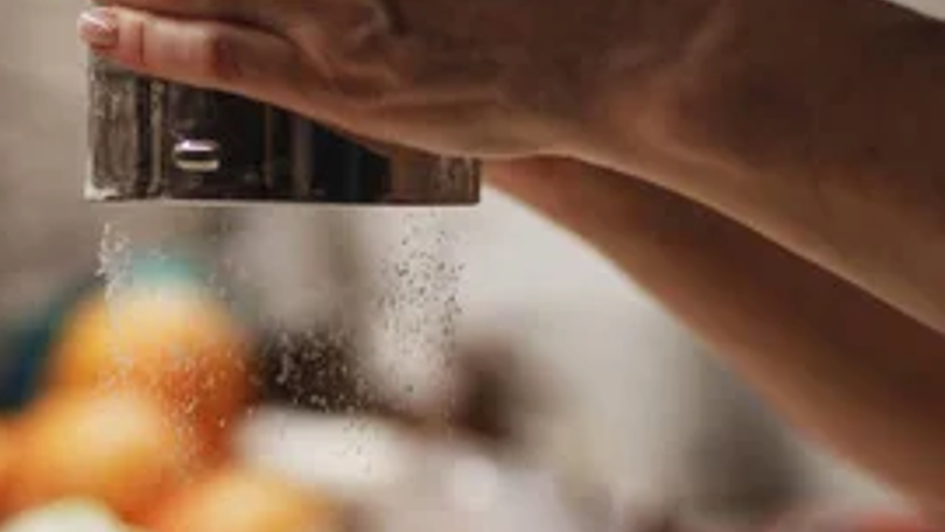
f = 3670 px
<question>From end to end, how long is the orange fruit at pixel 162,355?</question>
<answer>0.08 m</answer>
